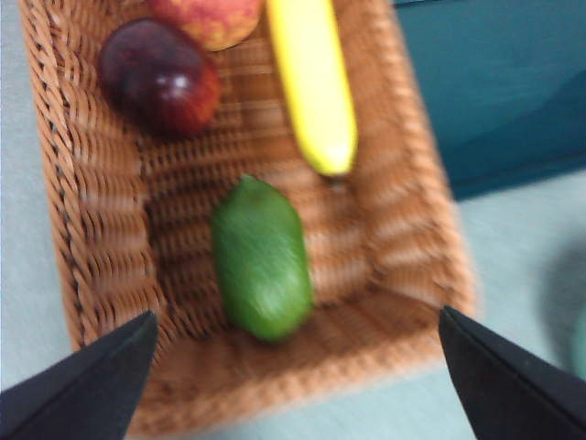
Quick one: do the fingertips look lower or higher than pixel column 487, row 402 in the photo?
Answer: In the photo, the fingertips appear higher than pixel column 487, row 402.
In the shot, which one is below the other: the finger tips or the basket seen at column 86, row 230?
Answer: The finger tips appear below the basket seen at column 86, row 230 in the shot.
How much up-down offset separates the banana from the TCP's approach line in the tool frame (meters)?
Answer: The up/down offset of the banana from the tool axis, in the end effector's frame, is 0.061m up.
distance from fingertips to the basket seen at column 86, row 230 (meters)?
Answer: The basket is located 0.131m from the end effector's fingertips.
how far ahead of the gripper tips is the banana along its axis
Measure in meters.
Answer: Only counting the approach direction, the banana is forward of the fingertip plane by 0.155m.
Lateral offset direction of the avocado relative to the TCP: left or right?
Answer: To reach the avocado, the hand has to go left.
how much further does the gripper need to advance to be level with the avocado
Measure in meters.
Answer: In the gripper's forward direction, the gap from the tips to the avocado measures 0.083m.
